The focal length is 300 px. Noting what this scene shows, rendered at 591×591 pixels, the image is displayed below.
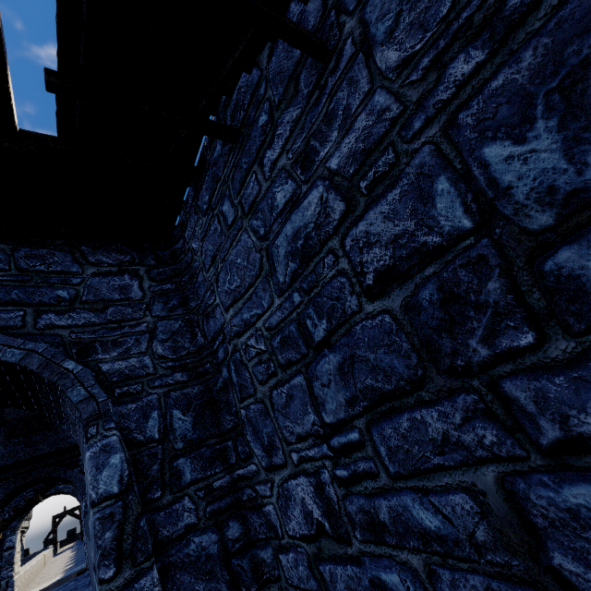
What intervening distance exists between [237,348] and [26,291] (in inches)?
117

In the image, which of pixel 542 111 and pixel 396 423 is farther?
pixel 396 423

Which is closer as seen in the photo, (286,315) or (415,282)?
(415,282)

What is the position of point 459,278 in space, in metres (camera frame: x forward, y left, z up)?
(1.64, -0.91, 0.09)

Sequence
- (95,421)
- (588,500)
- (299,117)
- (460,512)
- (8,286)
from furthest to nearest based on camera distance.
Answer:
(8,286), (95,421), (299,117), (460,512), (588,500)

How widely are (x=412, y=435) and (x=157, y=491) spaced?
323cm

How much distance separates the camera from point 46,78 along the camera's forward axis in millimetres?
2391

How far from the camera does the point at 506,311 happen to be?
1471mm

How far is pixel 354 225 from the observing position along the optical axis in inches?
86.3

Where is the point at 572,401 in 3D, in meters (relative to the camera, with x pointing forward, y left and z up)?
(1.30, -1.22, -0.46)

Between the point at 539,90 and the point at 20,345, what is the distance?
202 inches

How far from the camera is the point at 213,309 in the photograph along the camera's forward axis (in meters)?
4.33

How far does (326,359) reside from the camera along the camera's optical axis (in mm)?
2514

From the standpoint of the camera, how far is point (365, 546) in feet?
7.54

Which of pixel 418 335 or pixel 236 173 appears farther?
pixel 236 173

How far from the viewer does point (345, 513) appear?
96.2 inches

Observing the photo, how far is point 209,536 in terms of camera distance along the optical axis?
354cm

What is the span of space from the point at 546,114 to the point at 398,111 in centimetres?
80

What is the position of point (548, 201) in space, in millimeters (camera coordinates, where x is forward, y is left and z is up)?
(1319, -1132, 418)

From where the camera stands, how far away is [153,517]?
3.39 m

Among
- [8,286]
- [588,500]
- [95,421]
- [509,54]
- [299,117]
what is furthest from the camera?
[8,286]

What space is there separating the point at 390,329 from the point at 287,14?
2894 mm

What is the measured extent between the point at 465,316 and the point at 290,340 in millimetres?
1645
